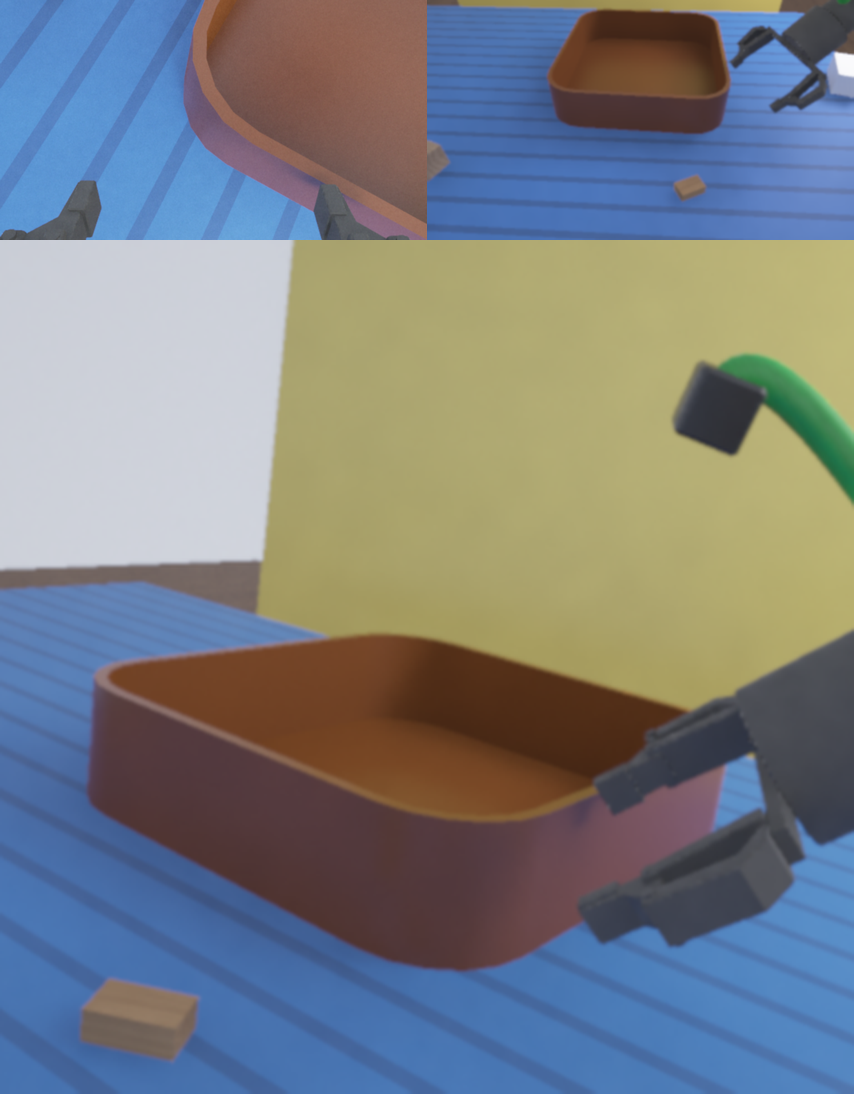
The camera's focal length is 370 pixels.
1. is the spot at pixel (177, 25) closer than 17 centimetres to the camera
no
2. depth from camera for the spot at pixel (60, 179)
The spot at pixel (60, 179) appears at a camera distance of 20.6 centimetres.
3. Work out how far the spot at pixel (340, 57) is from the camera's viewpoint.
The distance between the lens and the spot at pixel (340, 57) is 24.8 centimetres.
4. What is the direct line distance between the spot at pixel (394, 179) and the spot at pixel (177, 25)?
The Euclidean distance from the spot at pixel (394, 179) to the spot at pixel (177, 25) measures 17.1 centimetres.
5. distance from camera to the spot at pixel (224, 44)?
The range from the camera to the spot at pixel (224, 44) is 23.8 centimetres.
